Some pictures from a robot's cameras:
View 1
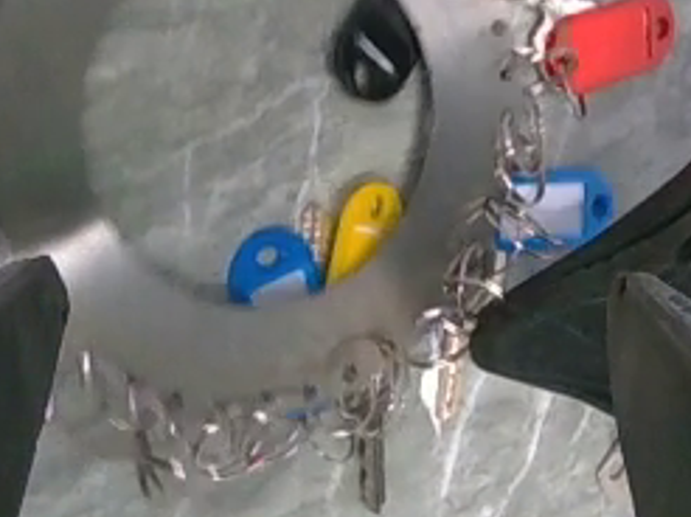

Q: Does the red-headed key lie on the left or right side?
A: right
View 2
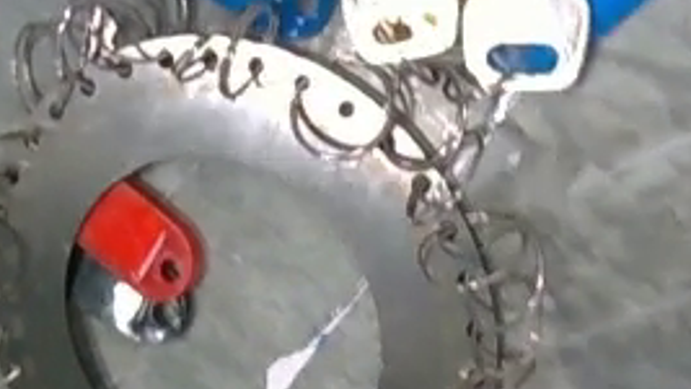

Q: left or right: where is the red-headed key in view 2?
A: left
